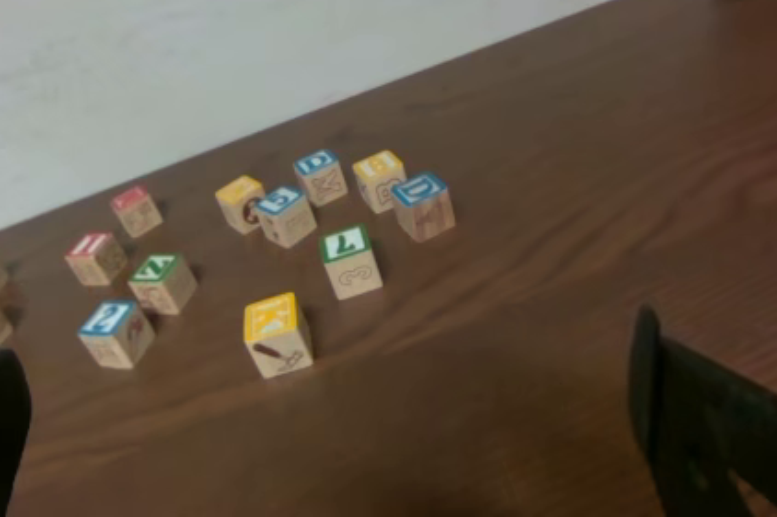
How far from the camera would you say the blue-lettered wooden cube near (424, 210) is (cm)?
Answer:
approx. 38.7 centimetres
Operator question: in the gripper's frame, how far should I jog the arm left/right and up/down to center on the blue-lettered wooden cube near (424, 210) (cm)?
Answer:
right: 6.7 centimetres / down: 10.5 centimetres
